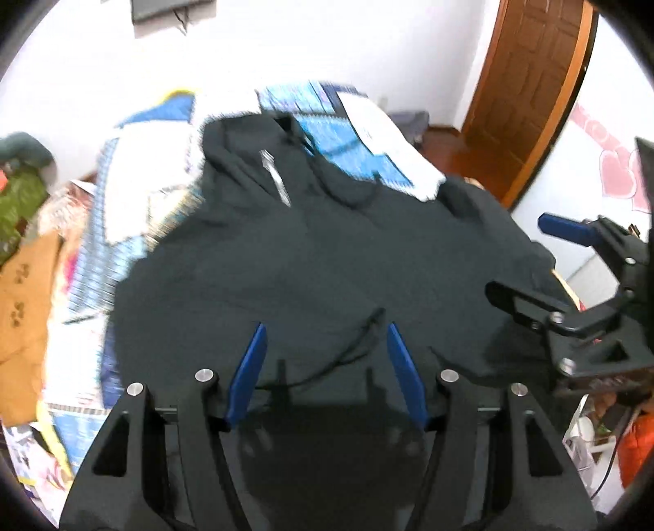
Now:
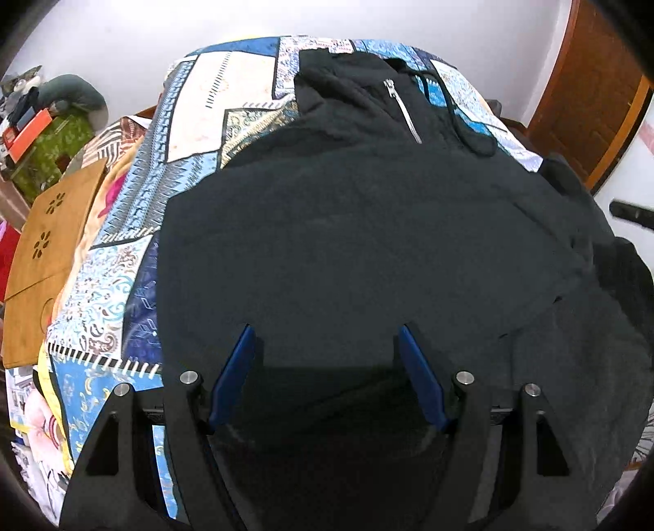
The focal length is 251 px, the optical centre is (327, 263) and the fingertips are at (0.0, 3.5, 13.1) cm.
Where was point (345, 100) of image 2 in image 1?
[232, 178]
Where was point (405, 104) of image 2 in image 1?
[280, 172]
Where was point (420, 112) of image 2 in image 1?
[293, 177]
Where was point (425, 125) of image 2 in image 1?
[296, 190]
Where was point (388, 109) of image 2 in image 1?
[263, 182]
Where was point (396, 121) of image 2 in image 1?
[271, 193]
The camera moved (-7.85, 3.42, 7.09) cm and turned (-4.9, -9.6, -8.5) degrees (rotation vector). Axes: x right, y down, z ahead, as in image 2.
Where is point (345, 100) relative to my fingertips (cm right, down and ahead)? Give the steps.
Same point in image 1: (232, 178)
Lens distortion: too large to triangulate
Estimated depth ≈ 25.0 cm
Right of the camera ≈ 2.1 cm
Down from the camera ≈ -19.1 cm
Offset = (right, down, depth) - fingertips = (2.1, -19.1, 25.0) - (0.0, 3.5, 13.1) = (2.1, -22.6, 11.9) cm
Would closing now pinch that exact spot? no
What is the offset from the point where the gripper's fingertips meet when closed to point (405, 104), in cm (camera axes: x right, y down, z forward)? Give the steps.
Same point in image 1: (280, 172)
Lens distortion: too large to triangulate
Estimated depth ≈ 23.4 cm
Right of the camera ≈ 8.8 cm
Down from the camera ≈ -18.1 cm
Offset = (right, down, depth) - fingertips = (8.8, -18.1, 23.4) - (0.0, 3.5, 13.1) = (8.8, -21.6, 10.3) cm
Would closing now pinch that exact spot? no
